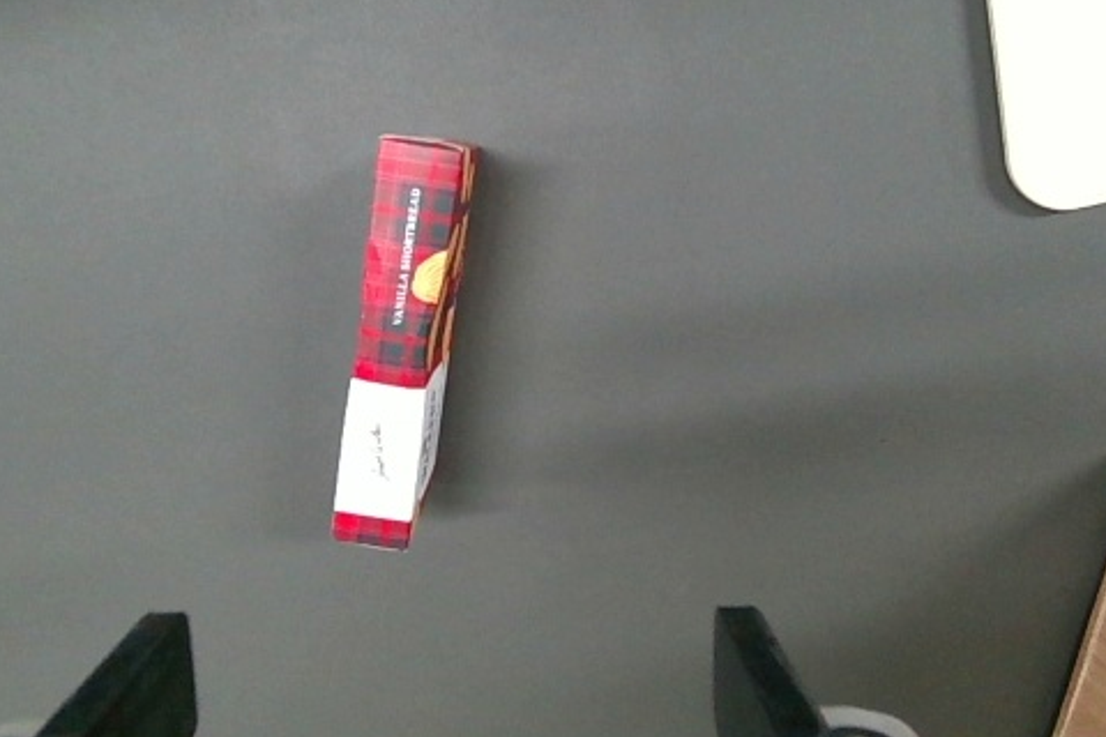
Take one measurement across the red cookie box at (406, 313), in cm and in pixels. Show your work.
Physical size ~ 20.8 cm
Endpoints: (376, 547), (429, 138)
Apparent size = sqrt((429 - 376)**2 + (547 - 138)**2) = 412 px
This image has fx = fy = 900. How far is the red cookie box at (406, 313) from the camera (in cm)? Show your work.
Distance = focal length * physical size / apparent size = 900 * 20.8 / 412 = 45.4 cm
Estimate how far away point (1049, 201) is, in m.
0.51
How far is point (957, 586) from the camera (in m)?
0.57
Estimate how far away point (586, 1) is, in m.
0.50
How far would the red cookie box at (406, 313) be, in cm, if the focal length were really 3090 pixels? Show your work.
Distance = focal length * physical size / apparent size = 3090 * 20.8 / 412 = 156.0 cm
